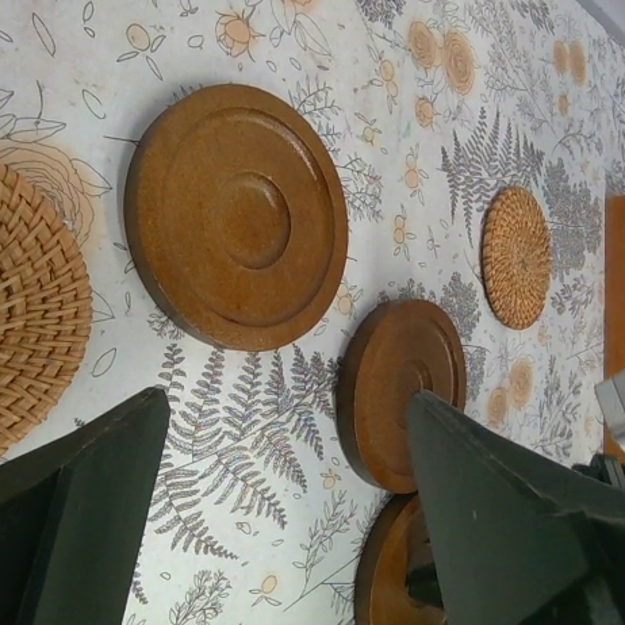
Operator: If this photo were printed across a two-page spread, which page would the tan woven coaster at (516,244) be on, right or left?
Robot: Right.
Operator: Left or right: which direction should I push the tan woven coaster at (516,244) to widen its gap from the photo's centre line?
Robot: Right.
